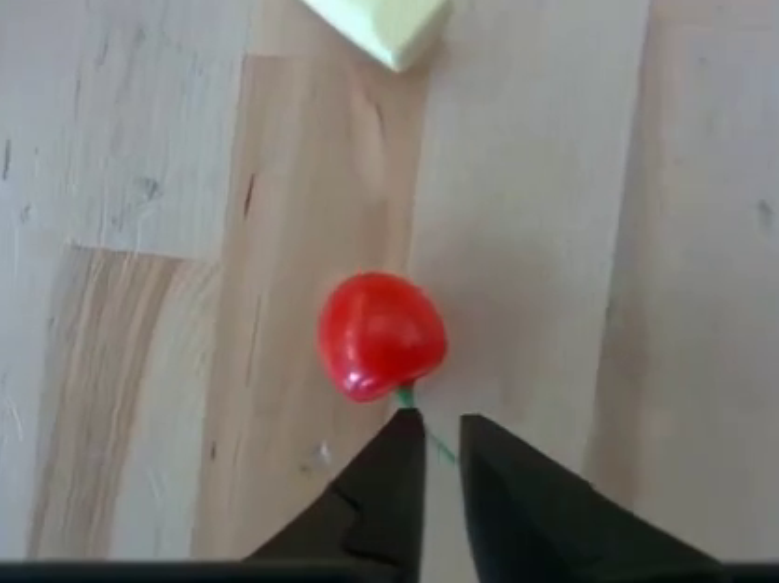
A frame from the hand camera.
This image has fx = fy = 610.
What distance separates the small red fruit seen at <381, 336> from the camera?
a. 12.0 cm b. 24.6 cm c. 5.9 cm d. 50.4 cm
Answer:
a
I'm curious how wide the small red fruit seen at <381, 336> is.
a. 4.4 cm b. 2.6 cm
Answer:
b
